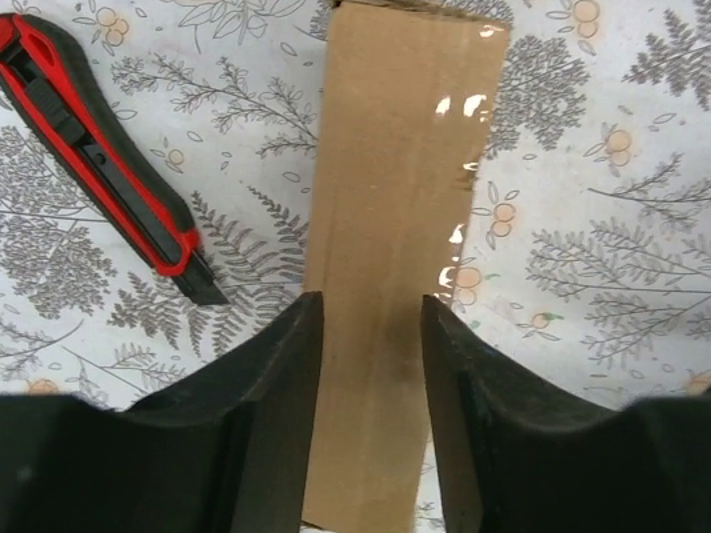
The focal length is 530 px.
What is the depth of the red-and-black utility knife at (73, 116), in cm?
24.2
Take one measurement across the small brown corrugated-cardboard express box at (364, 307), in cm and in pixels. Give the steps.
Actual span ~ 17.8 cm
Edges: (322, 527), (423, 3)
Span in pixels = sqrt((423 - 322)**2 + (527 - 3)**2) = 534 px
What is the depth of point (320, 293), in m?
0.15
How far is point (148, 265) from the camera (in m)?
0.26
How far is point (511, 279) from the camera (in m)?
0.26
